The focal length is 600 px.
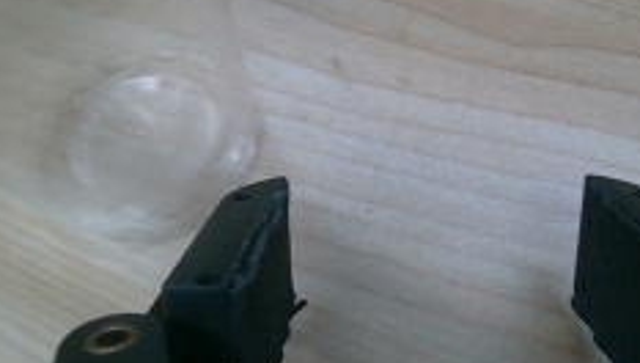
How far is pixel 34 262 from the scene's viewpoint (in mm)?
127

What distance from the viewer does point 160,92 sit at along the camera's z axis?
0.14 m

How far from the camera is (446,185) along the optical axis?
0.409 ft

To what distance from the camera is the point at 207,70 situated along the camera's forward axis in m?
0.14

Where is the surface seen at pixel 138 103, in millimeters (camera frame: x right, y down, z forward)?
(-41, -18, 142)

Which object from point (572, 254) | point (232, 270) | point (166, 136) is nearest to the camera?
point (232, 270)

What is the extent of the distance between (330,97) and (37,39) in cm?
7.5

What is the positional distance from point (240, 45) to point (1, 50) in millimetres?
59

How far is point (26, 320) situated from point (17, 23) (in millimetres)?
77

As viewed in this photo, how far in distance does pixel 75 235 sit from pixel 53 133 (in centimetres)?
2.7

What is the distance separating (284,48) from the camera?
5.72 inches

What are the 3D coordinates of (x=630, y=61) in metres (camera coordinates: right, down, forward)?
(0.073, -0.028, 0.133)

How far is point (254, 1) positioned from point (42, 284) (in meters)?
0.08

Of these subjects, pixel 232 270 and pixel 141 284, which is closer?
pixel 232 270

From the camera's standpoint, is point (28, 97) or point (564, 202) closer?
point (564, 202)

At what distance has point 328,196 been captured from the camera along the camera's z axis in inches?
4.99

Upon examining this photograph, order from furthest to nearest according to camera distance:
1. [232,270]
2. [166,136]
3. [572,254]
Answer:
[166,136] → [572,254] → [232,270]

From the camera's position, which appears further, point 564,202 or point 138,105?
point 138,105

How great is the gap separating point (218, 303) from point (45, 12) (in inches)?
4.76

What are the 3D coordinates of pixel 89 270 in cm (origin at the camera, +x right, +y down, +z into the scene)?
(-4.6, 1.8, 12.5)

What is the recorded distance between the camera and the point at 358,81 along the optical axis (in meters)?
0.14

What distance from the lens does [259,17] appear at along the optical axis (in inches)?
5.91

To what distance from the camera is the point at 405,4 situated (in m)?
0.15
